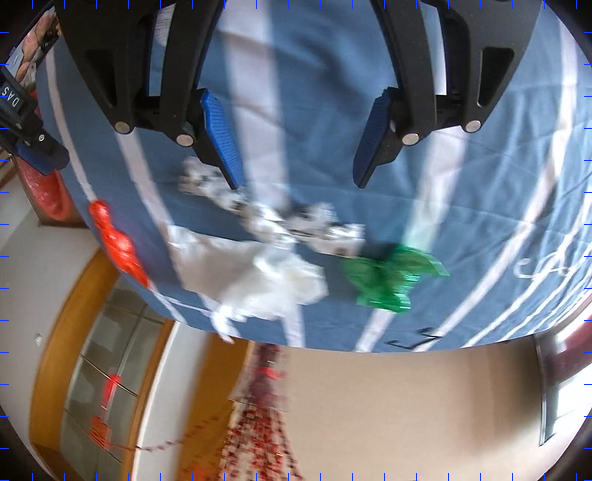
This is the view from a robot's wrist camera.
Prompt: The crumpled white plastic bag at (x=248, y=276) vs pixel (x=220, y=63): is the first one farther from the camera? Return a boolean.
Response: True

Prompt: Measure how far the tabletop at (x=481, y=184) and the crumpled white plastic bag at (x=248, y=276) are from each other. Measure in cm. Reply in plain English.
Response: Going straight from the tabletop at (x=481, y=184) to the crumpled white plastic bag at (x=248, y=276) covers 22.1 cm.

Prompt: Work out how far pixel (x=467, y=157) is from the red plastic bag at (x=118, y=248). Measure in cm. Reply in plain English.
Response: The estimated distance from the red plastic bag at (x=118, y=248) to pixel (x=467, y=157) is 40.1 cm.

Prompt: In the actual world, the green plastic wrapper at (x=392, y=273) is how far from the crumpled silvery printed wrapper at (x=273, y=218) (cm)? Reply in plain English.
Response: The straight-line distance between the green plastic wrapper at (x=392, y=273) and the crumpled silvery printed wrapper at (x=273, y=218) is 11.7 cm.

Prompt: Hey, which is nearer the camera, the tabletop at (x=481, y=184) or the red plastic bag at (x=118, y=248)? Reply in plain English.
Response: Of the tabletop at (x=481, y=184) and the red plastic bag at (x=118, y=248), nearest the camera position is the tabletop.

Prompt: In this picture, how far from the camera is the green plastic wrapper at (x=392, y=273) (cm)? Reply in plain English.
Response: In this image, the depth of the green plastic wrapper at (x=392, y=273) is roughly 19.5 cm.

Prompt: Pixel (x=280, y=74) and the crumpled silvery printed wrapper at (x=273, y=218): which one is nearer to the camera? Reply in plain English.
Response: Pixel (x=280, y=74) and the crumpled silvery printed wrapper at (x=273, y=218) differ in depth, and the closer of them is pixel (x=280, y=74).

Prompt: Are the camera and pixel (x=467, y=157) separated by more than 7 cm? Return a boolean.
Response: True

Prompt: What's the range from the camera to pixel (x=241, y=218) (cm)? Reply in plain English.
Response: Pixel (x=241, y=218) has a depth from the camera of 18.9 cm.

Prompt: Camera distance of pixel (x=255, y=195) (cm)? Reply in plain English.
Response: Pixel (x=255, y=195) appears at a camera distance of 18.6 cm.

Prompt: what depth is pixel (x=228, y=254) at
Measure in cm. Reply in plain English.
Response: The depth at pixel (x=228, y=254) is 23.8 cm.

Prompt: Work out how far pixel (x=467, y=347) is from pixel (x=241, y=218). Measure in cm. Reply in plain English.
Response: The distance of pixel (x=467, y=347) from pixel (x=241, y=218) is about 105.2 cm.

